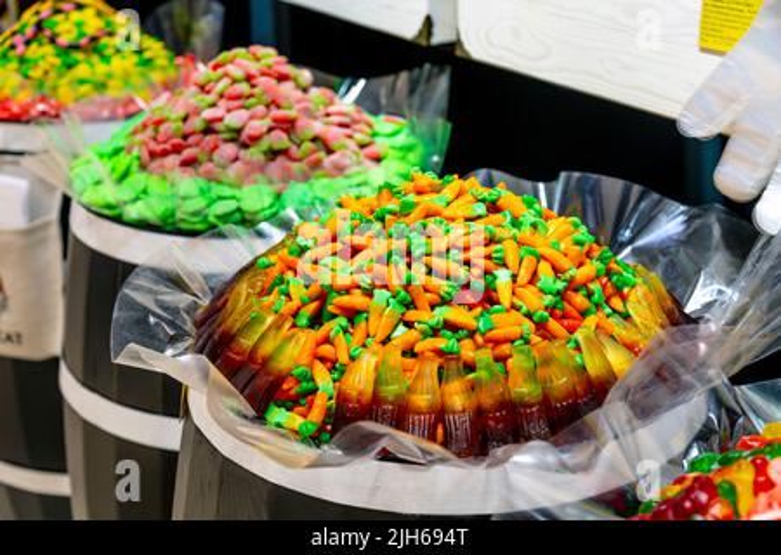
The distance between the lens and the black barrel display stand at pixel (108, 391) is 1.95 metres.
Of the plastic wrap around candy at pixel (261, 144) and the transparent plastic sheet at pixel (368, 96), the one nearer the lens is the plastic wrap around candy.
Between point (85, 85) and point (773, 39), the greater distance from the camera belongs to point (85, 85).
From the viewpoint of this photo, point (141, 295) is 1.65 metres away.
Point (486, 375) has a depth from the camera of 1.45 metres.
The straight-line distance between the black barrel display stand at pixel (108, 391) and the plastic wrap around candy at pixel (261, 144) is 0.36 metres.
